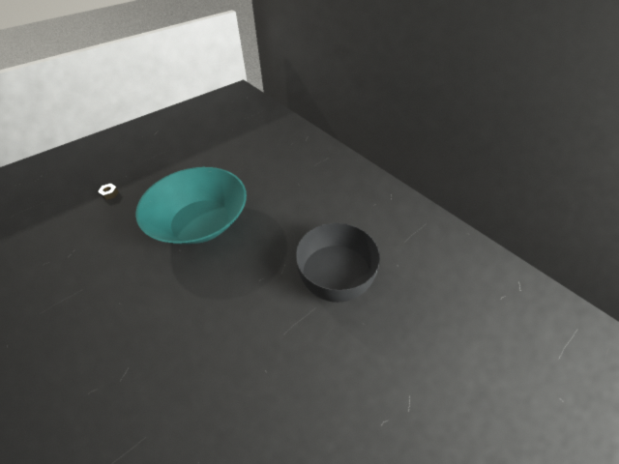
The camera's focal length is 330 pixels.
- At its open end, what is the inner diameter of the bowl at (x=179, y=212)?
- 8.2 inches
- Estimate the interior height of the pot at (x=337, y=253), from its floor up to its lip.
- 2.2 inches
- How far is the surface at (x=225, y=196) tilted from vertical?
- 40 deg
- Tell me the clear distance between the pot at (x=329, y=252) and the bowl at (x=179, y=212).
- 5.3 inches
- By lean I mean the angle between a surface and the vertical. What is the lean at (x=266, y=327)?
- 90 deg
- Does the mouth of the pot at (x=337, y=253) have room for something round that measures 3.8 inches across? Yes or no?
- Yes
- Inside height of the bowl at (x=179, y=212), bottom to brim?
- 2.2 inches
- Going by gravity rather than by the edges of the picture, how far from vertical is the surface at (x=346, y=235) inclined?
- 8 deg
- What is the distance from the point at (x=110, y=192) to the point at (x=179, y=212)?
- 6.9 inches
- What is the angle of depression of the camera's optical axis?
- 49 deg
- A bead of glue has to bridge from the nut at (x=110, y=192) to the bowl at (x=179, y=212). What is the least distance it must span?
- 5.1 inches
